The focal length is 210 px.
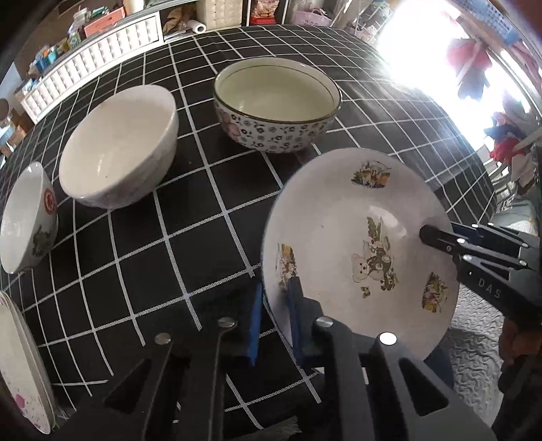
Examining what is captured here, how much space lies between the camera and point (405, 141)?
0.215m

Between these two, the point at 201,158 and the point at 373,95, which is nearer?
the point at 201,158

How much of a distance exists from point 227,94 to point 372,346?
0.198 meters

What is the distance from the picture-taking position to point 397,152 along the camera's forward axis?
204 mm

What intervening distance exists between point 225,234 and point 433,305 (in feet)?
0.610

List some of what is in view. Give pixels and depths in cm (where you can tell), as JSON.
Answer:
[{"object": "flowered bowl", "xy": [276, 109], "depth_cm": 17.7}, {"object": "pink-spotted plate", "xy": [24, 373]}, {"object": "plain white bowl", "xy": [119, 149], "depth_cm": 14.2}]

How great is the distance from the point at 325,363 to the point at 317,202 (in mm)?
110

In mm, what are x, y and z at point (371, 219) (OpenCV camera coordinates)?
(83, -6, 161)

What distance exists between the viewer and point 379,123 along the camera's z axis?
0.217 meters

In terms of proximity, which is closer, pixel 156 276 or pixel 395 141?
pixel 156 276

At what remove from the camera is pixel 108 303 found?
0.394 feet

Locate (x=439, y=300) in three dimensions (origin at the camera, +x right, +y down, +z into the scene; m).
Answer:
(0.144, 0.064, 0.128)

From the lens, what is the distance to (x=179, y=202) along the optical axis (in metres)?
0.154

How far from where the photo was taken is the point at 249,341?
6.9 cm

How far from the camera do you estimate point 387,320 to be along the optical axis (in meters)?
0.136

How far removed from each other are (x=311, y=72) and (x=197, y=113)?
124 mm

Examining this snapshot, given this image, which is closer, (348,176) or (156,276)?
(156,276)

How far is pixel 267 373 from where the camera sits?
121 mm
